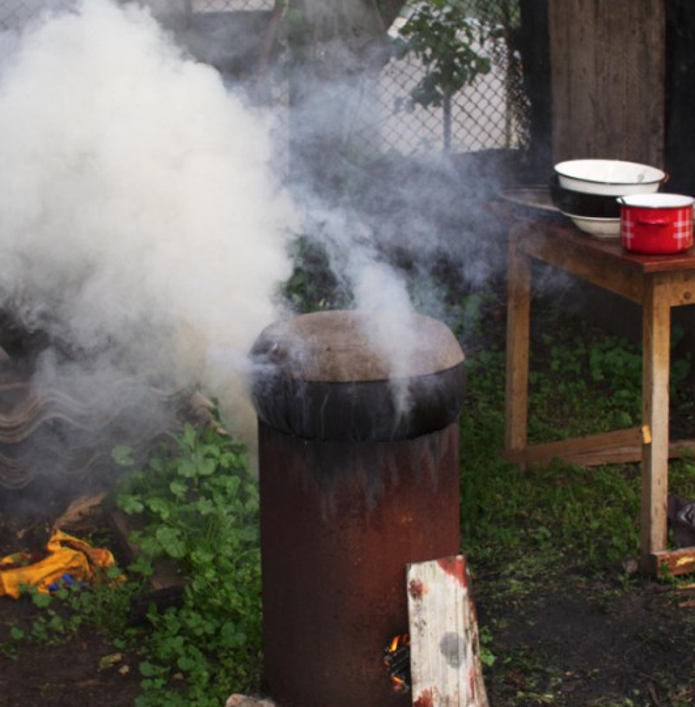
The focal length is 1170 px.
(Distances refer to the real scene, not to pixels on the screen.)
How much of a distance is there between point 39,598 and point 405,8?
5.30 metres

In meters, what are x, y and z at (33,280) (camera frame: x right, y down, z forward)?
(-1.39, -0.32, 5.18)

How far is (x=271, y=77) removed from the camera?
6909 millimetres

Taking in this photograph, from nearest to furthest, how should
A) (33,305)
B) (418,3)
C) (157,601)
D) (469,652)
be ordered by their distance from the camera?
(469,652)
(157,601)
(33,305)
(418,3)

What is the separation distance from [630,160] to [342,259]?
1.76m

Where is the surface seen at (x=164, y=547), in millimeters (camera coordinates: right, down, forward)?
(-728, 772, 4644)

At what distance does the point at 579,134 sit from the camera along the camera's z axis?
693cm

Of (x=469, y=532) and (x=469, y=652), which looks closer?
(x=469, y=652)

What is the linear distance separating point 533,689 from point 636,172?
7.49 feet

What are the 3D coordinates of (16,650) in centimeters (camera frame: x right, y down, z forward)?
(-123, 110, 433)

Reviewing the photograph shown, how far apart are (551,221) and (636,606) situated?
5.32 feet

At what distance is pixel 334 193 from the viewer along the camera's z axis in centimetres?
739

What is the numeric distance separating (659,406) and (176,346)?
6.89 feet

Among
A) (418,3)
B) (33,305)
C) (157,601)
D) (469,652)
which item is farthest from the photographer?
(418,3)

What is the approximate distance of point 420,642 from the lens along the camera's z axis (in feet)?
11.5

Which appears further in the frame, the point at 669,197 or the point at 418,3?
the point at 418,3

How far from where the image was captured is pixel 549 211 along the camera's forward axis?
197 inches

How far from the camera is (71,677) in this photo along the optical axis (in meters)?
4.15

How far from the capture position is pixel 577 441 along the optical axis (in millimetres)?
5626

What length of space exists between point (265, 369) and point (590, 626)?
1790 millimetres

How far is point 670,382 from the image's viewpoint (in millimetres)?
6710

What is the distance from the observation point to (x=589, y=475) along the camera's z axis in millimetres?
5643

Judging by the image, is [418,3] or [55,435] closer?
[55,435]
